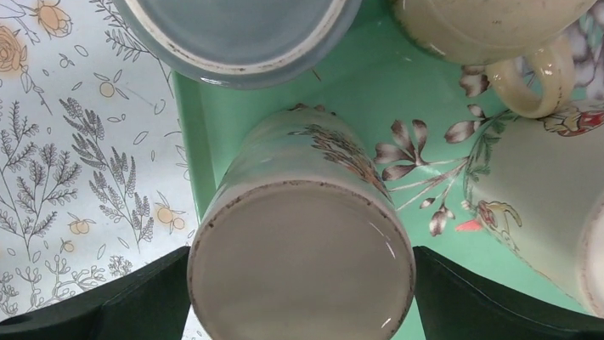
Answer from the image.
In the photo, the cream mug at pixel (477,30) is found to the right of the gripper.
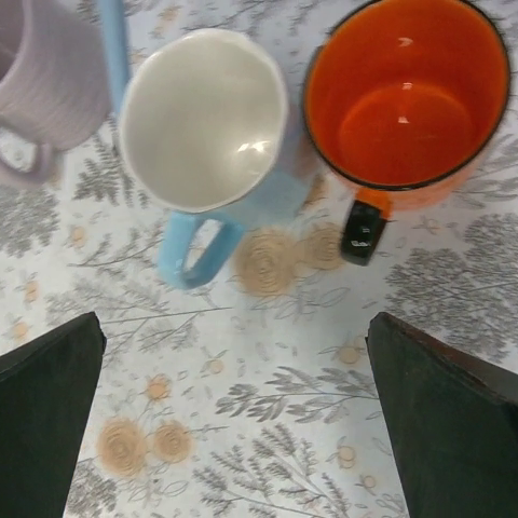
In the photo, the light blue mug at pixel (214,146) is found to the left of the gripper.
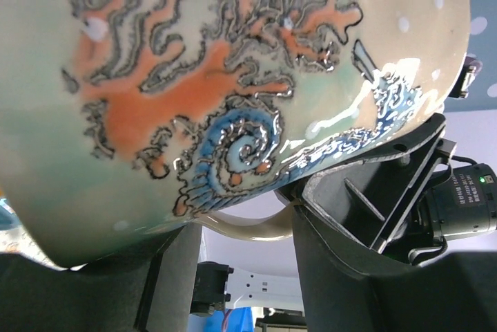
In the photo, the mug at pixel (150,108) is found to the left of the gripper.
